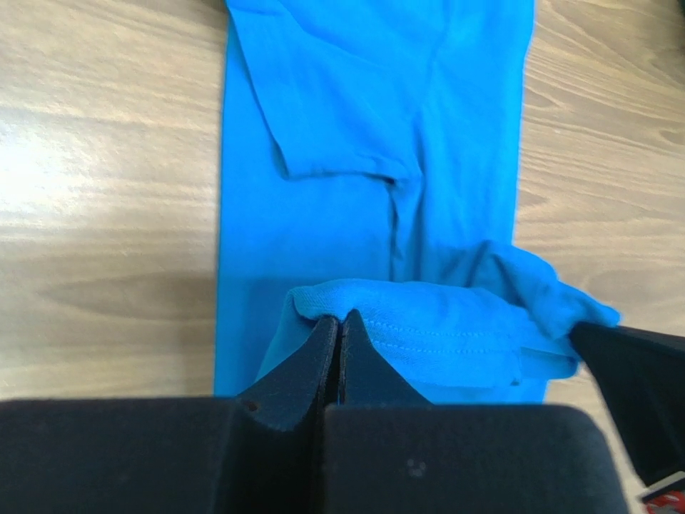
quick check: the point at (589, 164) or the point at (529, 336) closer to cam? The point at (529, 336).
What's the range from the camera to the point at (142, 198) in centimeters? 22.5 cm.
What's the camera's distance to the point at (439, 307) in centimeters? 19.2 cm.
How far is the point at (507, 258) from where the picture was taken in centimeters? 26.4 cm.
Estimate how far from the lens the point at (34, 58) is. Report lengths in centimeters. 20.2 cm.
Estimate the camera's range to the point at (152, 45). Report lengths in centimeters. 22.2 cm.
